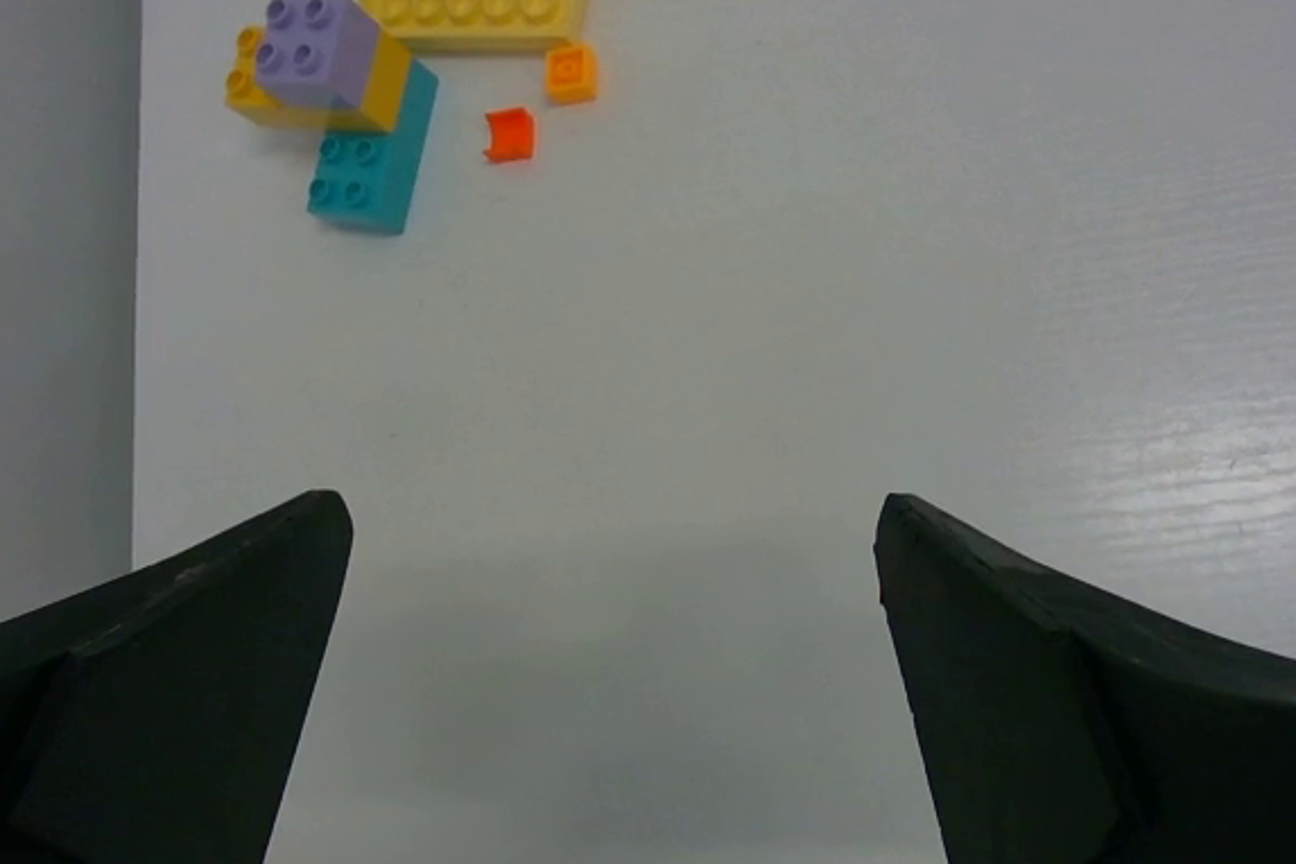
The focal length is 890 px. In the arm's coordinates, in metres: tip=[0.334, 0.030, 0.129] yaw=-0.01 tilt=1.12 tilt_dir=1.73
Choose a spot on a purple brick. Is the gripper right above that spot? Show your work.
Purple brick: at (315, 53)
Spot straight below the gripper: (768, 551)
Offset right in the picture ≈ -0.129 m
Offset up in the picture ≈ 0.160 m
Picture right, in the arm's axes = (cos(yaw), sin(yaw)) = (cos(-0.01), sin(-0.01)) = (1.000, -0.010)
Picture up, in the arm's axes = (-sin(yaw), cos(yaw)) = (0.010, 1.000)
Move = offset right · picture right + offset up · picture up = -0.129 · (1.000, -0.010) + 0.160 · (0.010, 1.000) = (-0.127, 0.161) m
New position = tip + move = (0.334, 0.030) + (-0.127, 0.161) = (0.207, 0.191) m
Length of the move = √((-0.127)² + 0.161²) = 0.205 m
Lined up (within 0.02 m)? 0.205 ≥ 0.02, so no
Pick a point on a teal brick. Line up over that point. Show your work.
Teal brick: at (367, 175)
Spot straight below the gripper: (768, 551)
Offset right in the picture ≈ -0.137 m
Offset up in the picture ≈ 0.138 m
Picture right, in the arm's axes = (cos(yaw), sin(yaw)) = (cos(-0.01), sin(-0.01)) = (1.000, -0.010)
Picture up, in the arm's axes = (-sin(yaw), cos(yaw)) = (0.010, 1.000)
Move = offset right · picture right + offset up · picture up = -0.137 · (1.000, -0.010) + 0.138 · (0.010, 1.000) = (-0.136, 0.139) m
New position = tip + move = (0.334, 0.030) + (-0.136, 0.139) = (0.198, 0.169) m
Length of the move = √((-0.136)² + 0.139²) = 0.194 m
Lined up already (within 0.02 m)? 0.194 ≥ 0.02, so no
